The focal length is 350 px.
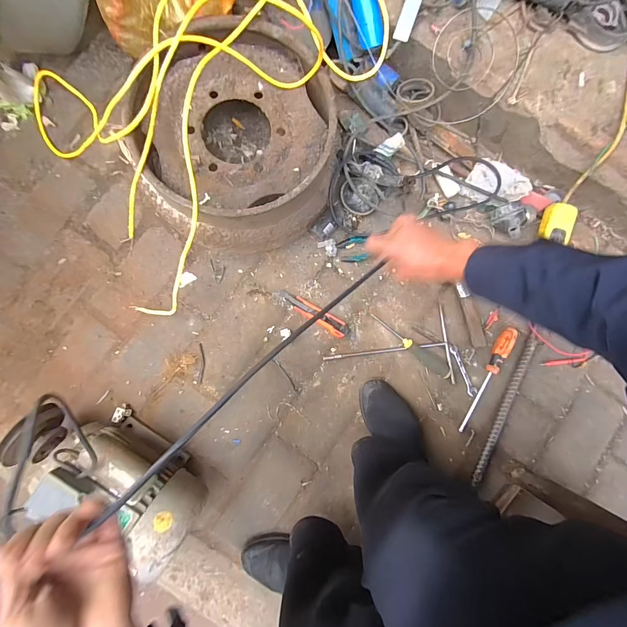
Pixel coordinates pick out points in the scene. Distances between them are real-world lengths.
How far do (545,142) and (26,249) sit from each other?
1.145 m

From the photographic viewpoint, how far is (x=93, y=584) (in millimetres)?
298

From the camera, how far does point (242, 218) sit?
662 millimetres

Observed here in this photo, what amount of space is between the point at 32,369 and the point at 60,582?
0.628m

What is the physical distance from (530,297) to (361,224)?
0.498 meters

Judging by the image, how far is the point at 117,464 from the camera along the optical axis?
58.2 centimetres

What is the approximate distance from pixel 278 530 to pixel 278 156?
2.548ft

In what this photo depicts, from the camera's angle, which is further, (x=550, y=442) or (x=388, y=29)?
(x=550, y=442)

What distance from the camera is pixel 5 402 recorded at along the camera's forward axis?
2.517ft

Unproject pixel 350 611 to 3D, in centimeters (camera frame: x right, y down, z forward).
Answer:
(3.4, 27.6, 32.5)

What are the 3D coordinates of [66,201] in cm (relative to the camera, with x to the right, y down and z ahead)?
(-54.8, -24.8, 77.6)

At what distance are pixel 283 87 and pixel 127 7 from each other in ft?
0.993

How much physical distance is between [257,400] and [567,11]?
99.7 centimetres

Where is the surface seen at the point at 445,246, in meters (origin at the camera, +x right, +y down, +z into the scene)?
(0.176, -0.090, 0.467)

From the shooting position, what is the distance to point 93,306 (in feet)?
2.504

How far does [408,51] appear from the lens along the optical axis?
743 millimetres

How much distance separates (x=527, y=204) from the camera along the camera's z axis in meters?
0.801

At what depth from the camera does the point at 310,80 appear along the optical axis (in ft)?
2.284

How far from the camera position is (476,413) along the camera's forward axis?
2.537 ft

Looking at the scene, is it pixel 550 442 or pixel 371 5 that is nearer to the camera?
pixel 371 5
